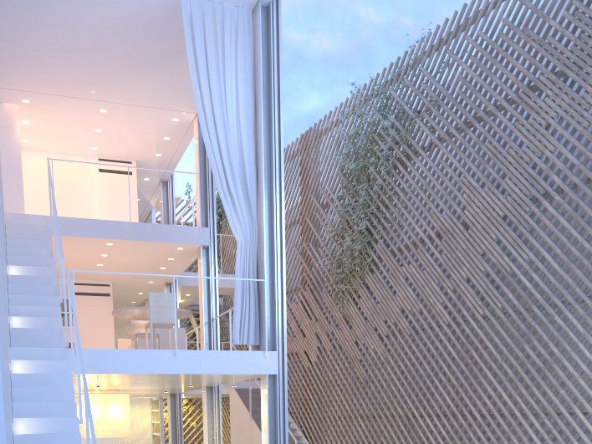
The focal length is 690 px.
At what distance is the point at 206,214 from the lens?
23.5 ft

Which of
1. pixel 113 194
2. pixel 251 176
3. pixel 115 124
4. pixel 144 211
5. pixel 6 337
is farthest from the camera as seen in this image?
pixel 144 211

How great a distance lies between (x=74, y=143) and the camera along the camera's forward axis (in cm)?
786

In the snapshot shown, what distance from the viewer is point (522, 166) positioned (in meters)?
5.65

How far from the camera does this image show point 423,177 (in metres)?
6.92

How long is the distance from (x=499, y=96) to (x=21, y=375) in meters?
4.07

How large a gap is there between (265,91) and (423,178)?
1.83 m

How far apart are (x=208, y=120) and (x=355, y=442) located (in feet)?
11.4

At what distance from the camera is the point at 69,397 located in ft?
13.6

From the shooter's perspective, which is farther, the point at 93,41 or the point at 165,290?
the point at 165,290

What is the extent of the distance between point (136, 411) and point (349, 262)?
4.40 m

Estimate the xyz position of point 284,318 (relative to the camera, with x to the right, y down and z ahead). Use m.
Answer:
(-0.08, 0.66, 5.13)

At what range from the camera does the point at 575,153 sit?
6.82m

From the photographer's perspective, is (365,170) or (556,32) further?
(365,170)

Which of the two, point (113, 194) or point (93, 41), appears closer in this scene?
point (93, 41)

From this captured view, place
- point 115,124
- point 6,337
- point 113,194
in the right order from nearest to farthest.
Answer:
point 6,337, point 115,124, point 113,194

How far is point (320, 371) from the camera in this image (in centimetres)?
796

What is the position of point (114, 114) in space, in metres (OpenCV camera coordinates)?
(-1.69, -0.92, 7.25)

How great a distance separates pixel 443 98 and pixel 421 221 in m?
0.97

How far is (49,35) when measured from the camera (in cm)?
595

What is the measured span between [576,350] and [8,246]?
4511 millimetres

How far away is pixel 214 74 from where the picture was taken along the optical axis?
548 centimetres

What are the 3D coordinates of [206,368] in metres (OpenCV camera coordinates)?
(-0.63, 0.95, 4.83)
